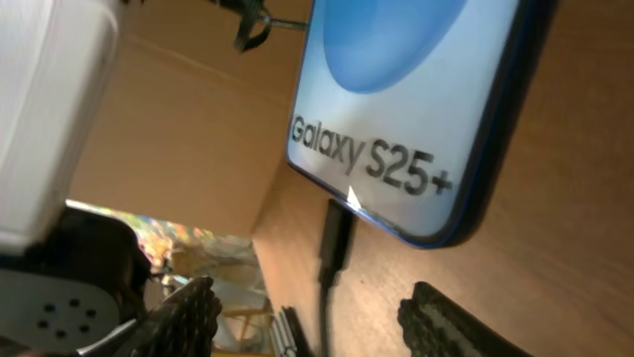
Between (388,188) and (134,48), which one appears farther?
(134,48)

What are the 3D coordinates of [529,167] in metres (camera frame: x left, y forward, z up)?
(-0.196, 0.290, 0.009)

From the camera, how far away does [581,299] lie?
0.765ft

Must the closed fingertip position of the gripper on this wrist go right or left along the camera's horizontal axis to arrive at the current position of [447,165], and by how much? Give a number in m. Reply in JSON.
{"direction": "right", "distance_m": 0.025}

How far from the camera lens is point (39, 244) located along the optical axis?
8.03 inches

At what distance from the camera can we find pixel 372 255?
441 mm

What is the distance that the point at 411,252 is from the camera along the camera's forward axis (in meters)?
0.385

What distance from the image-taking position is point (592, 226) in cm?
23.9

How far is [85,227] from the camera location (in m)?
0.249

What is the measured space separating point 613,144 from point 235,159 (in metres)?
0.721

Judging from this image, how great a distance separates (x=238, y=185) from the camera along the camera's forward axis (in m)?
0.853

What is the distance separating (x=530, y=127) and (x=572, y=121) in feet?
0.110

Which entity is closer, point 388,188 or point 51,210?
point 388,188

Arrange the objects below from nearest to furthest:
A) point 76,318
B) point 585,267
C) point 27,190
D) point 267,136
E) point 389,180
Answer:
point 389,180 → point 27,190 → point 76,318 → point 585,267 → point 267,136

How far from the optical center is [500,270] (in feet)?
0.946

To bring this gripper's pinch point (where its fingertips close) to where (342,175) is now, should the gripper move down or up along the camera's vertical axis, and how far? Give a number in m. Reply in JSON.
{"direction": "up", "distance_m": 0.035}

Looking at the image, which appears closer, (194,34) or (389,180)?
(389,180)

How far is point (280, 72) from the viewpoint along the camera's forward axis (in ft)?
2.541

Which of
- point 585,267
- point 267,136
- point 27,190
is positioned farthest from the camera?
point 267,136

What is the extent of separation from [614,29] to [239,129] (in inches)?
26.96

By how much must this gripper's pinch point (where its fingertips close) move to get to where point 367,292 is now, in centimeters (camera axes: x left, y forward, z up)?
(-7.1, 33.7, -12.0)

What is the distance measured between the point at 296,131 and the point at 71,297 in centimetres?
20.4

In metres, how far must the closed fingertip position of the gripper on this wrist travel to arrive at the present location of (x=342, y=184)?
0.035

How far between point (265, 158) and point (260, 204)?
0.137 meters

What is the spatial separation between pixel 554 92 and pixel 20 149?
402mm

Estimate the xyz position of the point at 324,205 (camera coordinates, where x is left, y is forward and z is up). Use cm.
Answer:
(-1.9, 59.4, -5.2)

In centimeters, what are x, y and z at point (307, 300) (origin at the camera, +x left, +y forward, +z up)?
(1.1, 55.6, -21.4)
